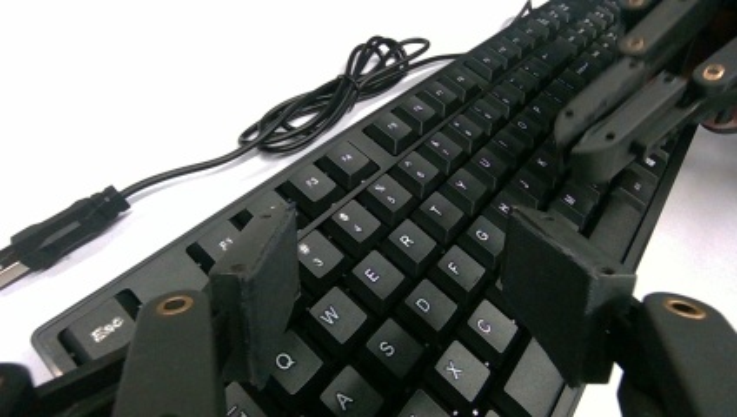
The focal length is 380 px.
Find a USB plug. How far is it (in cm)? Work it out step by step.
Pixel: (53, 238)
Opposite edges: (50, 219), (68, 253)
Apparent size = sqrt((68 - 50)^2 + (253 - 219)^2) = 38 px
Real size ≈ 1.3 cm
Distance from the camera = focal length * real size / apparent size = 380 * 1.3 / 38 = 13.0 cm
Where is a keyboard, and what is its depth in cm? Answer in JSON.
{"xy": [407, 343], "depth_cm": 11.5}
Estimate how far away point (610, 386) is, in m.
0.128
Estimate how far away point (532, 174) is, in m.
0.167
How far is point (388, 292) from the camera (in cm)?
12.2
